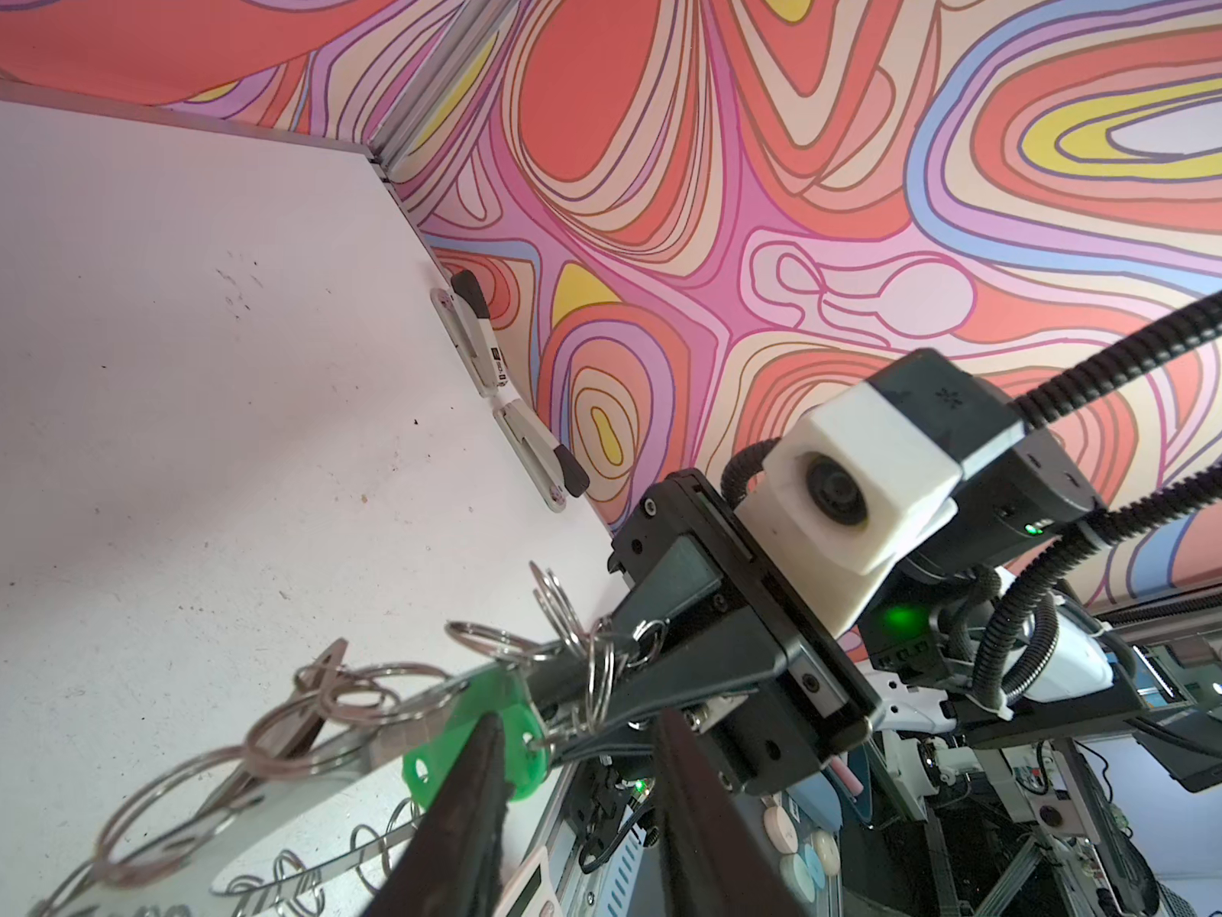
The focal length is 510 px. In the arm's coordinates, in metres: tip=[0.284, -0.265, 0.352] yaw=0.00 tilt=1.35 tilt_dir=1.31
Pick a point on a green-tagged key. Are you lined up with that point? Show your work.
Green-tagged key: pixel (518, 714)
Going straight down, the gripper lands at: (80, 889)
Offset right in the picture ≈ 0.001 m
Offset up in the picture ≈ 0.008 m
Picture right, in the arm's axes = (cos(yaw), sin(yaw)) = (cos(0.00), sin(0.00)) = (1.000, 0.000)
Picture up, in the arm's axes = (-sin(yaw), cos(yaw)) = (0.000, 1.000)
Move = offset right × picture right + offset up × picture up = 0.001 × (1.000, 0.000) + 0.008 × (0.000, 1.000) = (0.001, 0.008) m
New position = tip + move = (0.284, -0.265) + (0.001, 0.008) = (0.285, -0.257) m
Length of the move = √(0.001² + 0.008²) = 0.008 m
Lined up (within 0.02 m)? 0.008 < 0.02, so yes
